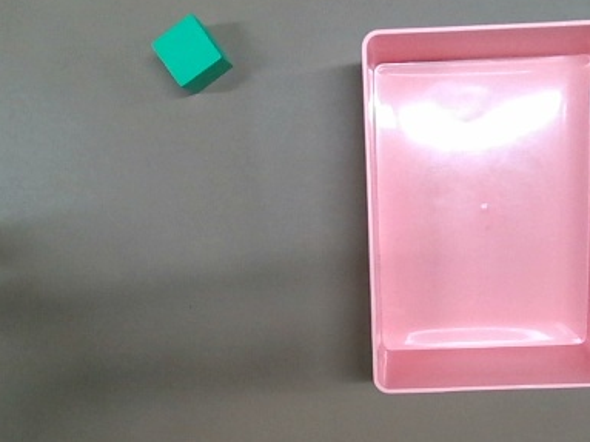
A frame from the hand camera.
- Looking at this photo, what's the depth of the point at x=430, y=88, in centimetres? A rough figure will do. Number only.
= 60
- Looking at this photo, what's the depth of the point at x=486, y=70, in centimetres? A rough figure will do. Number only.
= 59
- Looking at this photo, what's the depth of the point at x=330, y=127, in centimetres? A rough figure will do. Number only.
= 62
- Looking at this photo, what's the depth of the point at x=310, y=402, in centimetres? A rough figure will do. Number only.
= 65
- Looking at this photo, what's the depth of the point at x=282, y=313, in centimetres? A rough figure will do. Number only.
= 64
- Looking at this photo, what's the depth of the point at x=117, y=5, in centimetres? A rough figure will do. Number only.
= 63
